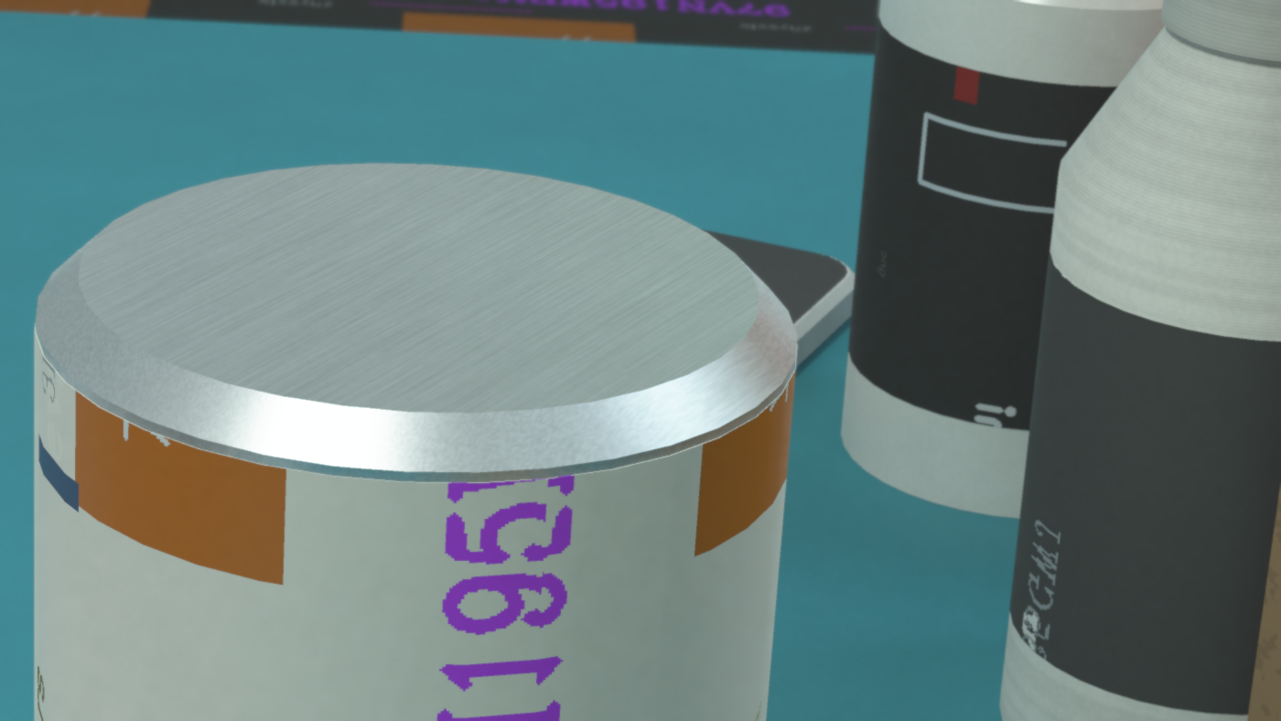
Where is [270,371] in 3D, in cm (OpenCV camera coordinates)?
(-3.4, 0.1, 34.0)

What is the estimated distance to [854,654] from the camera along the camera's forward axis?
1.768ft

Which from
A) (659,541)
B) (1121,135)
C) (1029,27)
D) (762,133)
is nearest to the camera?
(659,541)

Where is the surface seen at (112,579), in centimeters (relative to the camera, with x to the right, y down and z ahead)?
(-4.9, 2.0, 34.7)

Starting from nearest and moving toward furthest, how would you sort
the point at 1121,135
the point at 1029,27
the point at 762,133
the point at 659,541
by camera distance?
the point at 659,541 < the point at 1121,135 < the point at 1029,27 < the point at 762,133

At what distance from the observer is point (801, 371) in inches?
25.07

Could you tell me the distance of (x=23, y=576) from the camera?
1.789 feet

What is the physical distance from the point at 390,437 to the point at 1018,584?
198mm

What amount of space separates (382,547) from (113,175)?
0.38 metres

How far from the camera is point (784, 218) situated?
70.6 centimetres

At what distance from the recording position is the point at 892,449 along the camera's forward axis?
59.3 cm

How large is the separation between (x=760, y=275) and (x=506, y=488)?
1.064 ft

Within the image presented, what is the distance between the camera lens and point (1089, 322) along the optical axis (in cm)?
48.8

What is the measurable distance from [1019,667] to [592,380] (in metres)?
0.19

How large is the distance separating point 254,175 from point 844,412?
0.24 meters

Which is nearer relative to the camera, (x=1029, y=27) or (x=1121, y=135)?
(x=1121, y=135)

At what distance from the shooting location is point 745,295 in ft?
1.20

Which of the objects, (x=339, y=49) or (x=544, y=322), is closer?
(x=544, y=322)

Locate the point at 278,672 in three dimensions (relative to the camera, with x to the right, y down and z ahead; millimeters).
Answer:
(-33, 28, 340)

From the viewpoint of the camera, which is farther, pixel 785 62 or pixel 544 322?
pixel 785 62

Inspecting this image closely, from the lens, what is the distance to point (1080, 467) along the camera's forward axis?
1.621 ft

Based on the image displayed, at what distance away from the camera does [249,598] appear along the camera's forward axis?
338mm

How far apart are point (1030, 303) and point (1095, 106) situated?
0.03m
